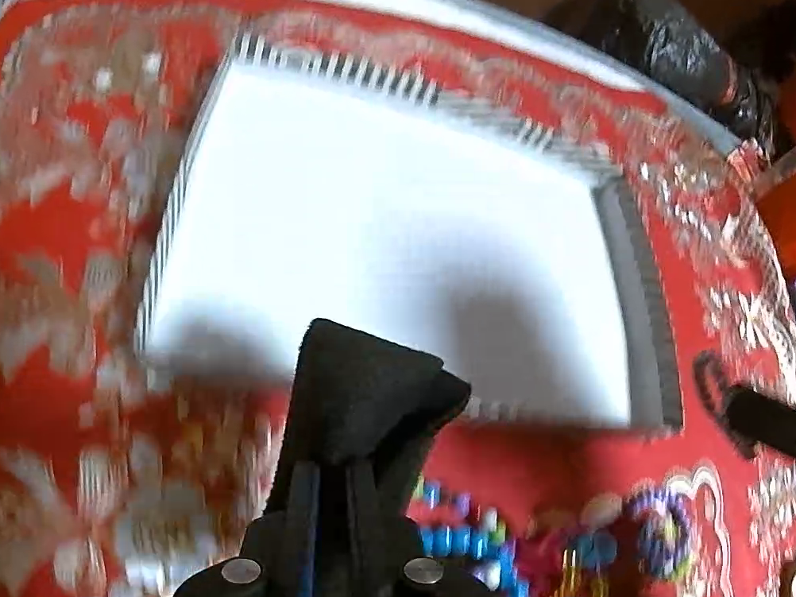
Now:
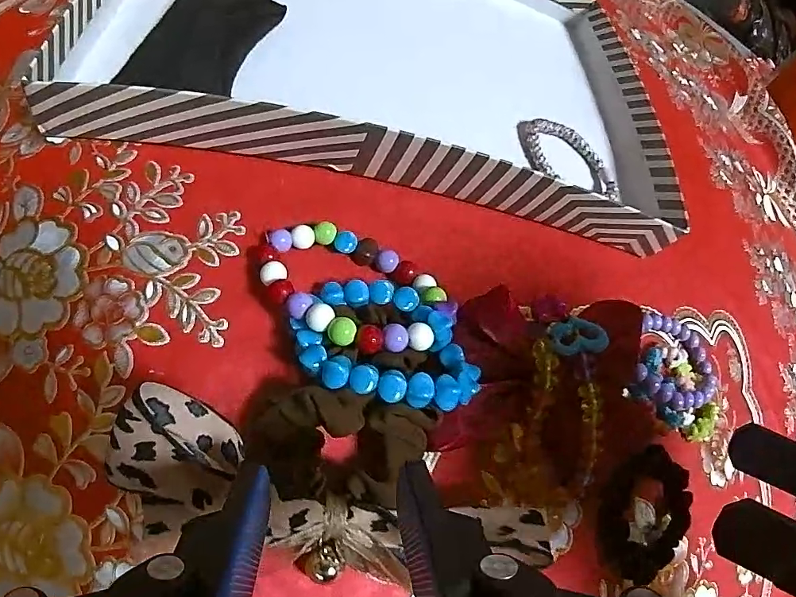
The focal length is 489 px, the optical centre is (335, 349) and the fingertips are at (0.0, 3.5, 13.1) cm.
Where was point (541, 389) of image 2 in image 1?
[566, 588]
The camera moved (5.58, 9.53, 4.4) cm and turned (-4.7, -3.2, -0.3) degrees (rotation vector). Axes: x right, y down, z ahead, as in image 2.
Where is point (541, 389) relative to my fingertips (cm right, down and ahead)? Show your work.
Match in image 1: (566, 588)
Lens distortion: too large to triangulate
Depth by eye: about 17.5 cm
Right of the camera: about 7.9 cm
Down from the camera: about 1.5 cm
Offset = (right, down, depth) - fingertips = (7.9, 1.5, 17.5) - (0.0, 3.5, 13.1) = (7.9, -2.0, 4.4) cm
Between the fingers? no
